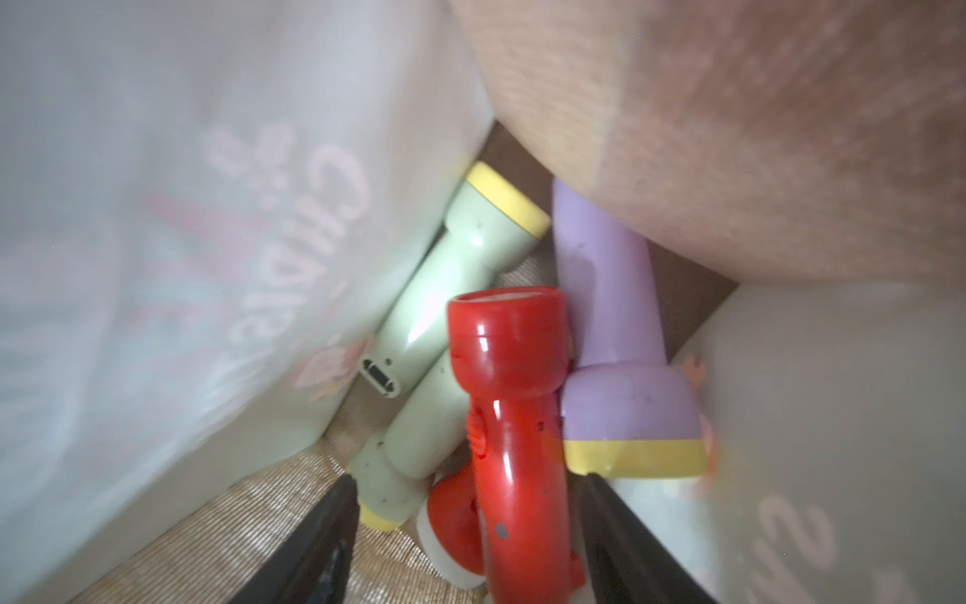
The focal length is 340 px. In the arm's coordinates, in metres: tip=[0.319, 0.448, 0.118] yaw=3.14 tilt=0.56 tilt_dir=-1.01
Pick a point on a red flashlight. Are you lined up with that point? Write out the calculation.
Red flashlight: pixel (506, 376)
Where the gripper would land: (491, 461)
Error right in the image ≈ 0.006 m
Error up in the image ≈ 0.028 m
Image right, in the arm's axes = (cos(yaw), sin(yaw)) = (cos(3.14), sin(3.14)) = (-1.000, 0.002)
Image up, in the arm's axes = (-sin(yaw), cos(yaw)) = (-0.002, -1.000)
Move = error right × image right + error up × image up = 0.006 × (-1.000, 0.002) + 0.028 × (-0.002, -1.000) = (-0.006, -0.028) m
New position = tip + move = (0.319, 0.448) + (-0.006, -0.028) = (0.313, 0.420) m
Length of the move = √((-0.006)² + (-0.028)²) = 0.029 m
Lined up (within 0.02 m)? 0.029 ≥ 0.02, so no
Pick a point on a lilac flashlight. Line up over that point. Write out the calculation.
Lilac flashlight: pixel (616, 324)
Where the gripper would land: (491, 461)
Error right in the image ≈ 0.041 m
Error up in the image ≈ 0.042 m
Image right, in the arm's axes = (cos(yaw), sin(yaw)) = (cos(3.14), sin(3.14)) = (-1.000, 0.002)
Image up, in the arm's axes = (-sin(yaw), cos(yaw)) = (-0.002, -1.000)
Move = error right × image right + error up × image up = 0.041 × (-1.000, 0.002) + 0.042 × (-0.002, -1.000) = (-0.041, -0.042) m
New position = tip + move = (0.319, 0.448) + (-0.041, -0.042) = (0.278, 0.406) m
Length of the move = √((-0.041)² + (-0.042)²) = 0.059 m
Lined up to begin with (within 0.02 m)? 0.059 ≥ 0.02, so no
